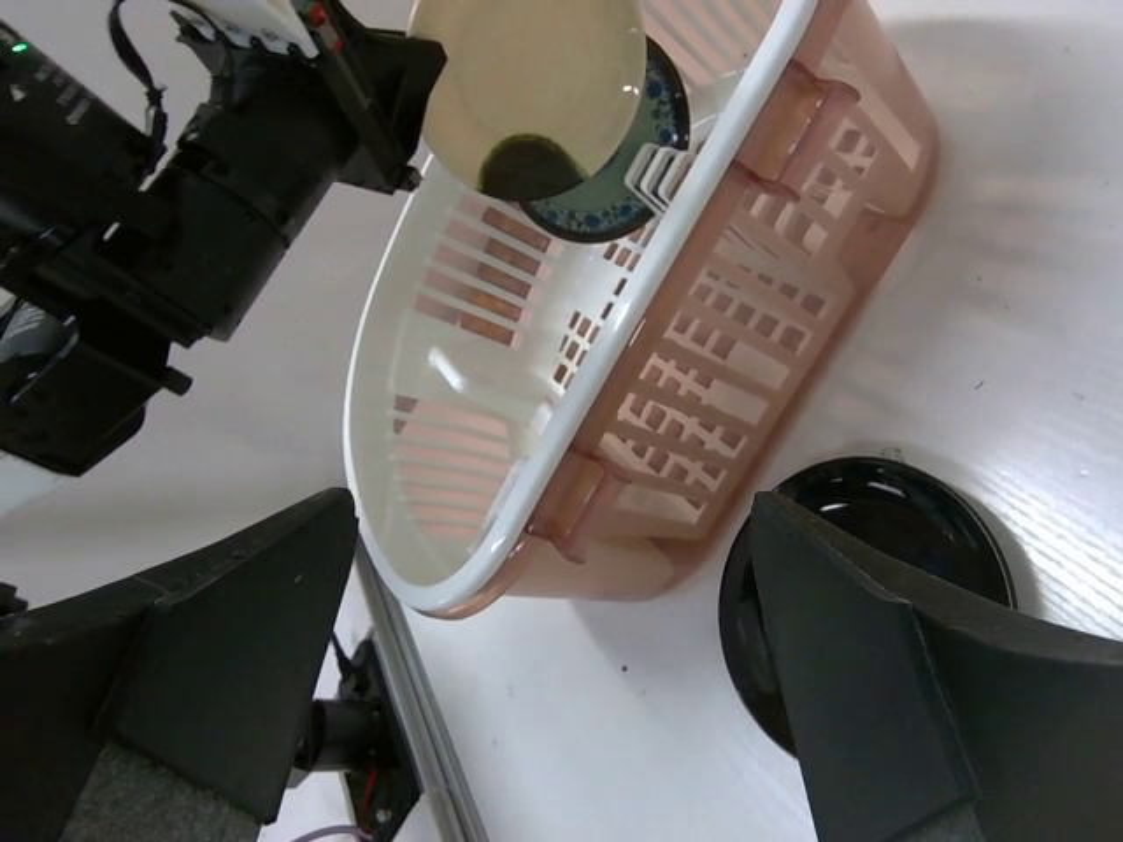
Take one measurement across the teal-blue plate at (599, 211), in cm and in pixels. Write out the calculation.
True size ≈ 14.0 cm
Edge pixels: (564, 239), (683, 85)
Apparent size = √((683 − 564)² + (239 − 85)²) = 195 px
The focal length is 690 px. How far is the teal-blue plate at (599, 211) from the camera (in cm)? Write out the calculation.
Depth = focal length × true size ÷ apparent size = 690 × 14.0 ÷ 195 = 49.5 cm
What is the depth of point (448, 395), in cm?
55.7
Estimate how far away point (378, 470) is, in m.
0.472
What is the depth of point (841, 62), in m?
0.280
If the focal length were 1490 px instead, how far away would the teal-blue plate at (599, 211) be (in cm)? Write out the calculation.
Depth = focal length × true size ÷ apparent size = 1490 × 14.0 ÷ 195 = 107.0 cm
